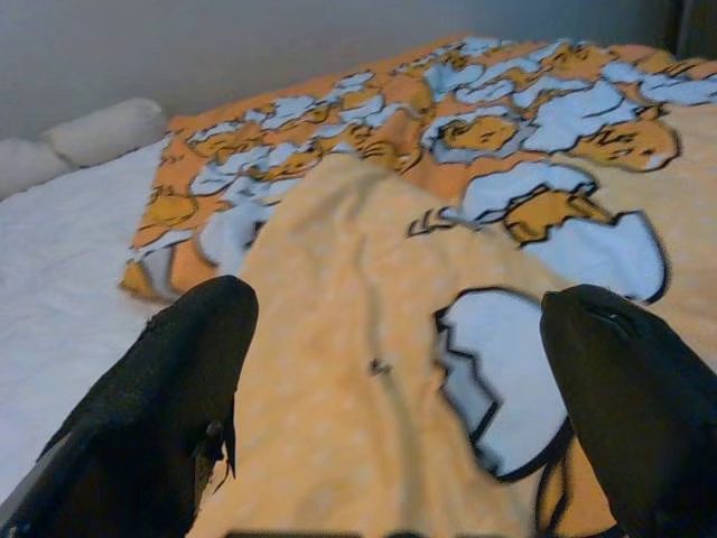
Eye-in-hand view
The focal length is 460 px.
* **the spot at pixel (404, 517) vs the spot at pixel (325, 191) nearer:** the spot at pixel (404, 517)
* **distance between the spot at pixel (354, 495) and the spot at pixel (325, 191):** 28.2 centimetres
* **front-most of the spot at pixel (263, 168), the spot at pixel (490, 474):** the spot at pixel (490, 474)
